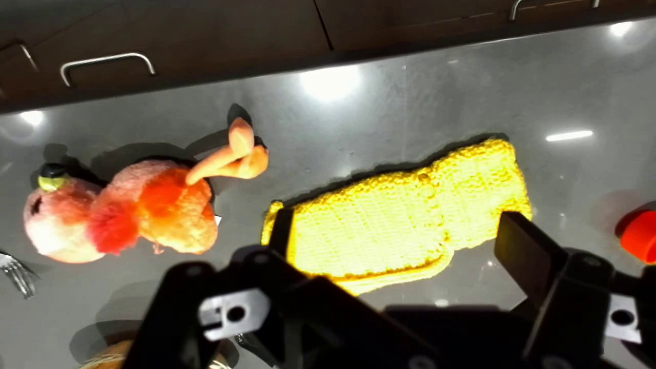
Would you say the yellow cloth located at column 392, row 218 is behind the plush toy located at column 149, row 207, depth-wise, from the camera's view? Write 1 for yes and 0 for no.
1
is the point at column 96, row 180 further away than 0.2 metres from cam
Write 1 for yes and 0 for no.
1
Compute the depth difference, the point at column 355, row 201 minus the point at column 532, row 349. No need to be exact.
0.33 metres
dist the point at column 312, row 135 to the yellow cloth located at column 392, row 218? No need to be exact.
0.13 metres
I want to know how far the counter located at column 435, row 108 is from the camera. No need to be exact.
0.37 metres
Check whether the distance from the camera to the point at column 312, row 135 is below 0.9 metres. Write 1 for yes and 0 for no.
1
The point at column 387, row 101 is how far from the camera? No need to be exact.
0.36 metres
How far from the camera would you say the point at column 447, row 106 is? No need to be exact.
0.37 metres
